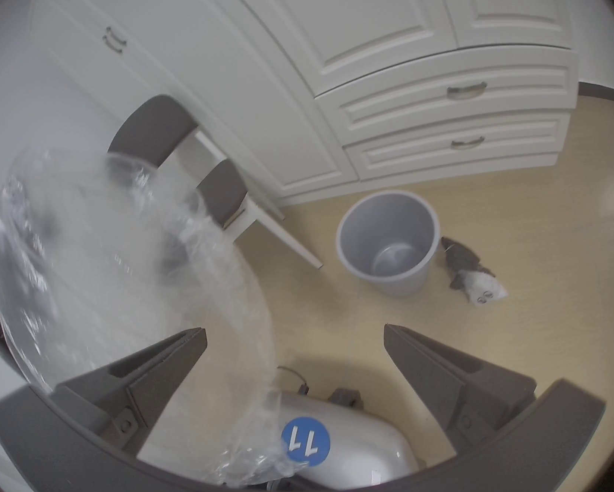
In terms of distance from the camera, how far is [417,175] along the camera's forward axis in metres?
0.641

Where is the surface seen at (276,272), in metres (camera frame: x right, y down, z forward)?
(-0.133, 0.116, 0.841)

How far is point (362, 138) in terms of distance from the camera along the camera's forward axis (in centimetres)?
54.1

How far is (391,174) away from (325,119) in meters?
0.322

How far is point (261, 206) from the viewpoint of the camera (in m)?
1.032

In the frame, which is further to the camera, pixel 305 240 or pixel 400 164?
pixel 305 240

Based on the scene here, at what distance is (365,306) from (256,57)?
776 millimetres

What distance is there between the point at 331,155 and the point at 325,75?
0.281 meters

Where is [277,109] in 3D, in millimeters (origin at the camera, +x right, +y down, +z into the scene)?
(-83, -415, 507)

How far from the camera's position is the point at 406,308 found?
1.702ft

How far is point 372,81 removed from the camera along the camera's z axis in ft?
1.228

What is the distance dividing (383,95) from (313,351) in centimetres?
77.6

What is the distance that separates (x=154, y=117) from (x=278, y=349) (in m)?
0.932

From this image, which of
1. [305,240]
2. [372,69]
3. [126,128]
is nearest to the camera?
[372,69]

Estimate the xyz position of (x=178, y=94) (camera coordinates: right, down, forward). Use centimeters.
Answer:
(-43.2, -51.5, 45.9)

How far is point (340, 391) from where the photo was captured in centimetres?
41.7

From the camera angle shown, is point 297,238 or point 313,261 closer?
point 313,261

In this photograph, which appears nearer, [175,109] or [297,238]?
[175,109]

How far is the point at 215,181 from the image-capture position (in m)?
0.554

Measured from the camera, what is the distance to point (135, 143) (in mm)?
459

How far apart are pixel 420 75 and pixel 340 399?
782 mm

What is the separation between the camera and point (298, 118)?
1.732 feet

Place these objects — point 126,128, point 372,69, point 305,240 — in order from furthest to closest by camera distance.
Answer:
point 305,240
point 126,128
point 372,69
